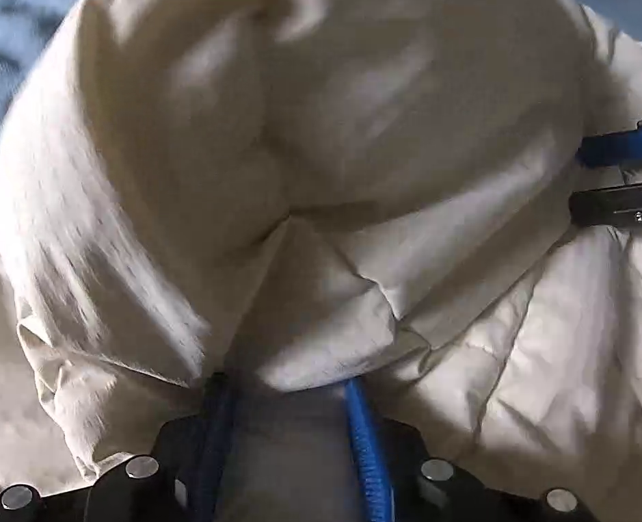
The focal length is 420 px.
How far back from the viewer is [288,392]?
110mm

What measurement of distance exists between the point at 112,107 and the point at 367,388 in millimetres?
98

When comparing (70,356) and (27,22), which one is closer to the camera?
(70,356)

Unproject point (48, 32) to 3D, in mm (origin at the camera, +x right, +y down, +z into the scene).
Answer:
(-197, -176, 232)

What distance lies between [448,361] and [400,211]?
47mm

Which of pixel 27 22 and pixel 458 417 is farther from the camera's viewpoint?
pixel 27 22

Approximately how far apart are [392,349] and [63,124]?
10.0 cm

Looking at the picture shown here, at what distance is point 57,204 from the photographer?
0.253 ft

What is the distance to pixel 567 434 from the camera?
107mm

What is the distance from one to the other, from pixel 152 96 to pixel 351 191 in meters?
0.06

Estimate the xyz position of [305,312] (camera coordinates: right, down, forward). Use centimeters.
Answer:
(-0.4, 1.4, 11.0)

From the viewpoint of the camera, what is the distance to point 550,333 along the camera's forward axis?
5.01 inches

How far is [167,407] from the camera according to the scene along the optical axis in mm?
95

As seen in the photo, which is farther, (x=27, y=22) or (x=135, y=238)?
(x=27, y=22)

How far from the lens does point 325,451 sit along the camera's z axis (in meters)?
0.10

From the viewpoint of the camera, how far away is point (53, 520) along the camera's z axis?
0.187ft

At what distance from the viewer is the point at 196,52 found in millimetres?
83
